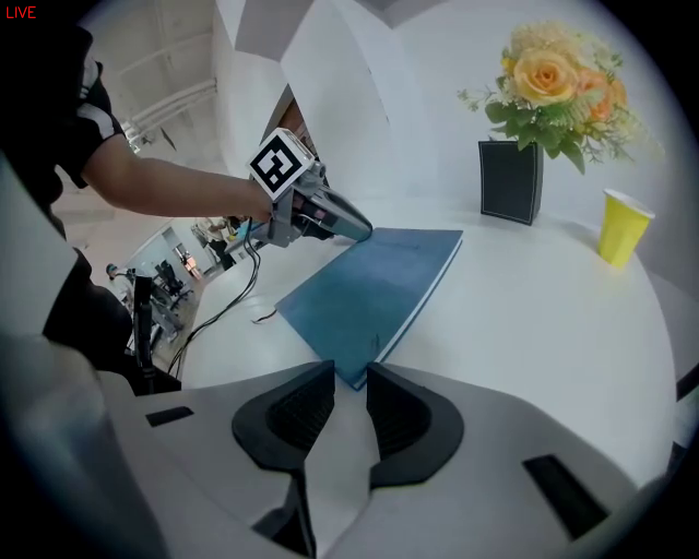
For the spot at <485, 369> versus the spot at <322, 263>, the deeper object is the spot at <322, 263>.
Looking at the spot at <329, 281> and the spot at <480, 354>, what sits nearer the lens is the spot at <480, 354>.
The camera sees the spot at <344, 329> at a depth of 5 inches.
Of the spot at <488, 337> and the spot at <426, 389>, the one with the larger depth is the spot at <488, 337>.
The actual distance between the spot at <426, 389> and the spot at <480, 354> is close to 2 inches.
